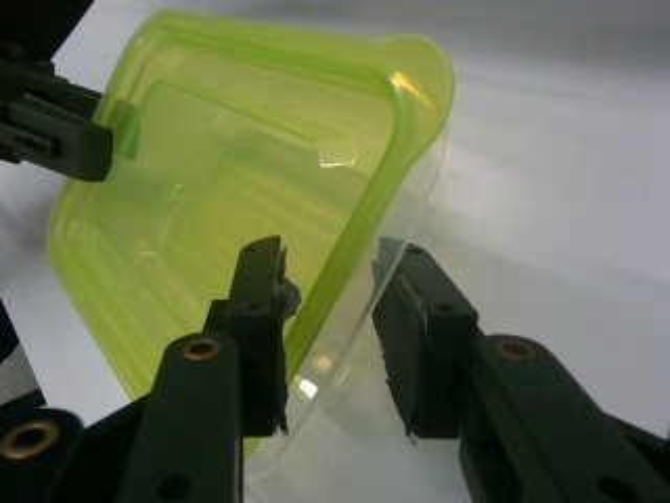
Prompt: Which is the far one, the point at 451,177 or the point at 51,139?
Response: The point at 51,139.

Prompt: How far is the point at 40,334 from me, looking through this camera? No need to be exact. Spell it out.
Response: Nine inches.

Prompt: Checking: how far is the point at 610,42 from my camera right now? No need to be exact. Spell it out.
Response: Six inches.

